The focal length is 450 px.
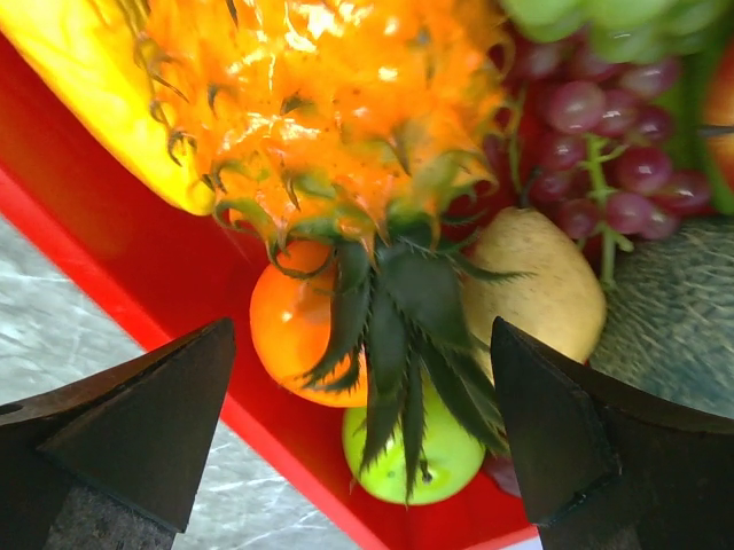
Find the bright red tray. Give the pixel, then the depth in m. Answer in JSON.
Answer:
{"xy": [139, 288], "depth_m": 0.158}

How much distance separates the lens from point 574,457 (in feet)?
0.277

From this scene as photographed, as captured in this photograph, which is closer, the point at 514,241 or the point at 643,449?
the point at 643,449

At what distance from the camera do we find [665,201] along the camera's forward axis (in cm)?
18.0

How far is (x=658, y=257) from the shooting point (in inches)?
7.44

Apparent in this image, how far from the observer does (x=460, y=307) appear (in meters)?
0.143

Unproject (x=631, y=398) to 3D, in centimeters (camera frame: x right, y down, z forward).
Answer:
(4.7, 2.3, 8.2)

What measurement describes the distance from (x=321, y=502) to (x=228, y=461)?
0.129 meters

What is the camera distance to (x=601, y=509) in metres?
0.074

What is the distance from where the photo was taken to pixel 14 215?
13.4cm

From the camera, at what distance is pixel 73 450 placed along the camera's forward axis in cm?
7.1

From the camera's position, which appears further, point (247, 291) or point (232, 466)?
point (232, 466)

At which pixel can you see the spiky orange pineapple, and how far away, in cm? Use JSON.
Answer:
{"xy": [334, 103], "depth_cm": 10.6}

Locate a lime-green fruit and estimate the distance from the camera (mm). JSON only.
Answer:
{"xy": [442, 460], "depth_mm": 222}

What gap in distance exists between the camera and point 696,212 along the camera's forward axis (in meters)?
0.184

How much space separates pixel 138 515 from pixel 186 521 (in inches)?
1.14

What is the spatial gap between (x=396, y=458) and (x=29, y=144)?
195 mm

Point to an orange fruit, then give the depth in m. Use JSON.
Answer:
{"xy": [293, 327], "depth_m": 0.180}

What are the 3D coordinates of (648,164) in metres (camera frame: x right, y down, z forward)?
(0.107, -0.042, 0.175)

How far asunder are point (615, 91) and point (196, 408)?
0.562ft

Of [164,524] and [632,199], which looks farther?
[632,199]

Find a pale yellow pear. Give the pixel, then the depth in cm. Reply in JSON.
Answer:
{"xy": [551, 288], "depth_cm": 18.0}
